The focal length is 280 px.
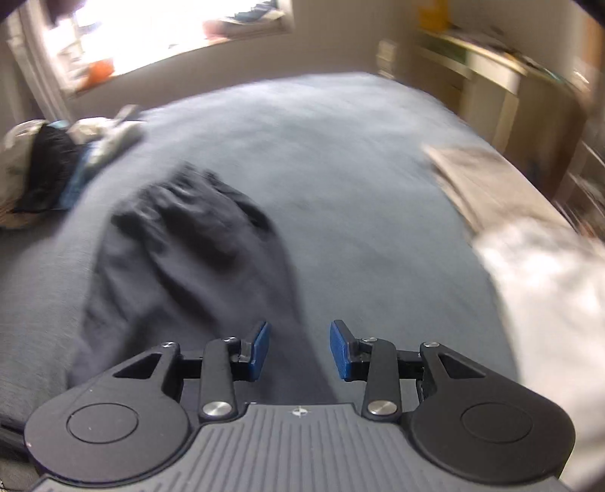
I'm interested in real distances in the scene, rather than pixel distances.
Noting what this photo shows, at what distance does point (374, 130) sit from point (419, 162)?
13.5 centimetres

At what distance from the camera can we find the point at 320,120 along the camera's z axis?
1.831 ft

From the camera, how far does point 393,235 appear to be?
33.9cm

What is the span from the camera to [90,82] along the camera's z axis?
42.87 inches

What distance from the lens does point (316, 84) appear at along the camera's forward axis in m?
0.735

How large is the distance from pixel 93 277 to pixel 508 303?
0.505 meters

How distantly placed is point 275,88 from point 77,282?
28.82 inches

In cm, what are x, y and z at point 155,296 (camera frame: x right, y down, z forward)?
(-16.5, 3.9, 29.2)

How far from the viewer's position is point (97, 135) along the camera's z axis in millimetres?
619

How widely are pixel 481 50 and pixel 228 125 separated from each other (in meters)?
1.001

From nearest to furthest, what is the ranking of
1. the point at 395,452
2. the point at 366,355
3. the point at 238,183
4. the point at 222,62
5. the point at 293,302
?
the point at 395,452, the point at 366,355, the point at 293,302, the point at 238,183, the point at 222,62

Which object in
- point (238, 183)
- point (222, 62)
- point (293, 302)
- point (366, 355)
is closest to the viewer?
point (366, 355)

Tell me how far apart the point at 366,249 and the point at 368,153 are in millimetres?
221

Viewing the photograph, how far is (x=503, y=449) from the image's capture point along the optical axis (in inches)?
1.46

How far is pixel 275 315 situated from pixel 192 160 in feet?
1.245

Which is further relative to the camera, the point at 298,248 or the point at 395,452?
the point at 298,248

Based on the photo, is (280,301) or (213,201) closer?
(280,301)

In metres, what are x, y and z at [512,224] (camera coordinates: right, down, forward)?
(0.249, -0.045, 0.265)

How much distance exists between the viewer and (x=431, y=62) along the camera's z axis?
43.41 inches

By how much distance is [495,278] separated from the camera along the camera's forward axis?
9.24 inches

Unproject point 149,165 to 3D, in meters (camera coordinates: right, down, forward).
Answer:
(-0.324, -0.206, 0.519)

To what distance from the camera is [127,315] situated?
0.286 m

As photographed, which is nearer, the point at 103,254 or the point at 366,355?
the point at 366,355
